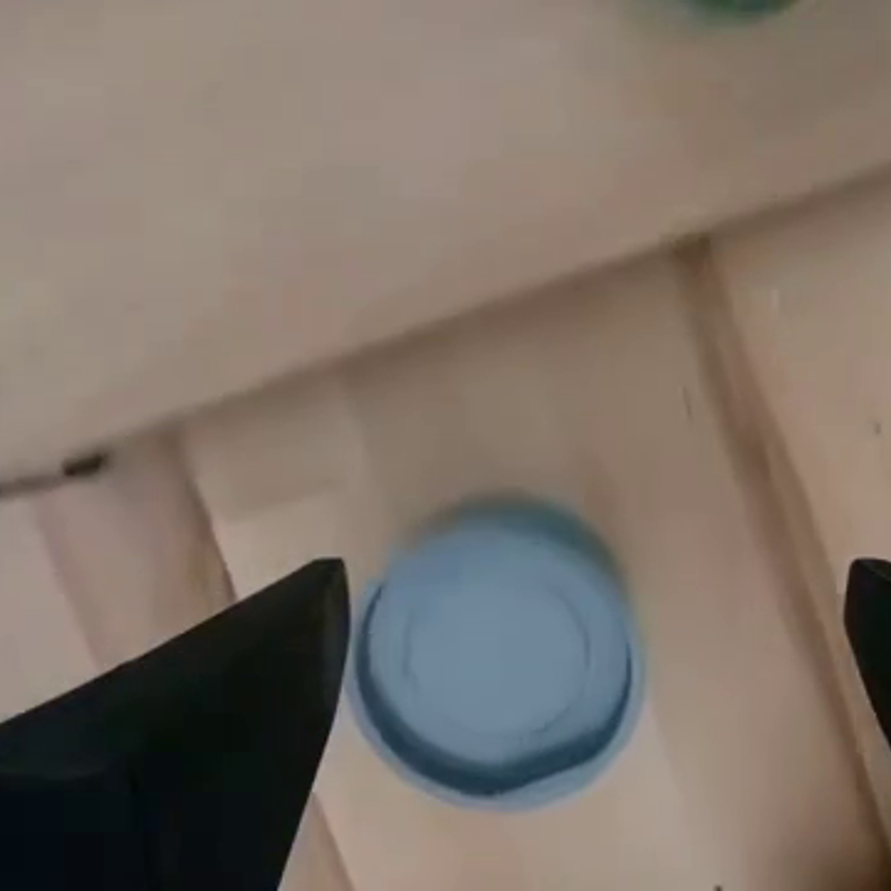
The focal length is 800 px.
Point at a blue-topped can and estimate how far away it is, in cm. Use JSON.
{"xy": [496, 649], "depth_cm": 16.9}
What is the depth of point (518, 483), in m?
0.197
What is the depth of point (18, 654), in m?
0.214
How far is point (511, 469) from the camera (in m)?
0.197
